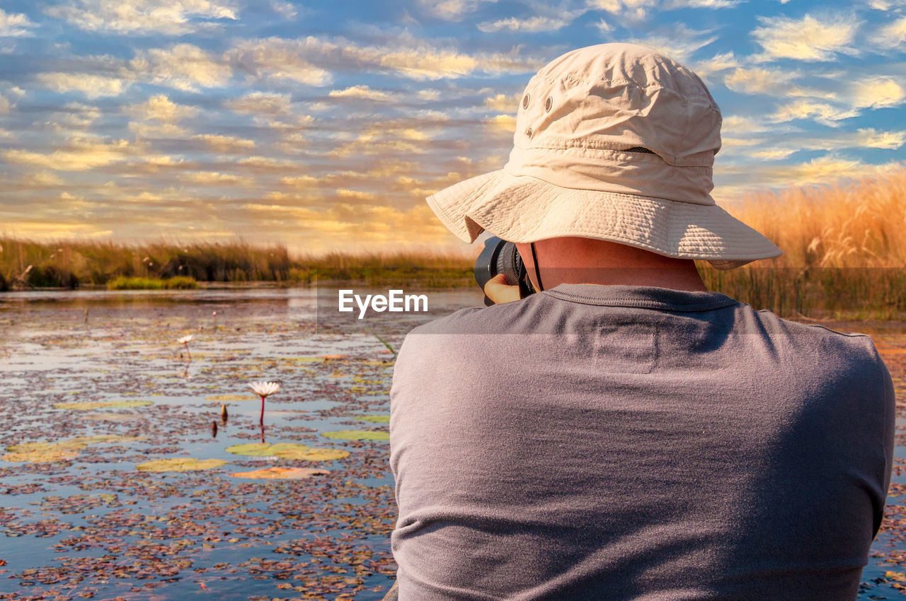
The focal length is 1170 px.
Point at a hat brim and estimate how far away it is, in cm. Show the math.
Location: (595, 218)
Edge pixels: (429, 196), (780, 251)
Apparent size = sqrt((780 - 429)**2 + (251 - 196)**2) = 355 px
Actual size ~ 32.9 cm
Distance = focal length * actual size / apparent size = 1170 * 32.9 / 355 = 108.4 cm
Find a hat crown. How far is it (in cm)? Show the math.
Location: (621, 105)
Edge pixels: (523, 96), (720, 116)
Apparent size = sqrt((720 - 523)**2 + (116 - 96)**2) = 198 px
Actual size ~ 18.2 cm
Distance = focal length * actual size / apparent size = 1170 * 18.2 / 198 = 107.5 cm
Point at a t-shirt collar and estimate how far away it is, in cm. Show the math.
Location: (640, 297)
Edge pixels: (544, 291), (738, 302)
Apparent size = sqrt((738 - 544)**2 + (302 - 291)**2) = 194 px
Actual size ~ 16.1 cm
Distance = focal length * actual size / apparent size = 1170 * 16.1 / 194 = 97.1 cm
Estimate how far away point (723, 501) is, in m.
0.950
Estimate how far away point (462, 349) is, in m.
0.973
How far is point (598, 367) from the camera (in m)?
0.953
